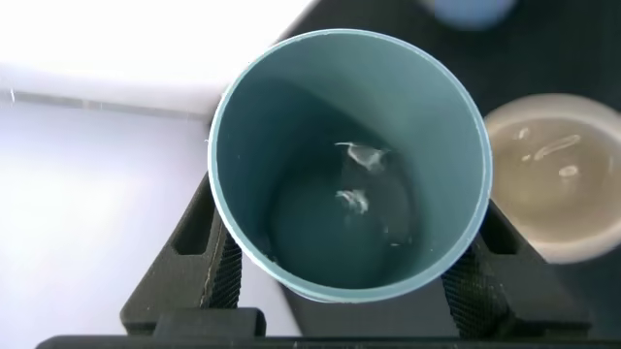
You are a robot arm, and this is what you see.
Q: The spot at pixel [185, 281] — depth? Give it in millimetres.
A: Roughly 76 mm from the viewpoint.
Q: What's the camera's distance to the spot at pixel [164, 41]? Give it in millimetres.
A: It's 352 mm away.
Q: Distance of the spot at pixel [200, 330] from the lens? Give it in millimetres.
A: The depth is 64 mm.
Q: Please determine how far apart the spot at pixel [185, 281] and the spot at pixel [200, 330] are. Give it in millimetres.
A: Estimated: 16 mm.
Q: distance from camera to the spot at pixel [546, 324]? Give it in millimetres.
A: Estimated at 68 mm.
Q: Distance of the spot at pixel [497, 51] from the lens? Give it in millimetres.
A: It's about 259 mm away.
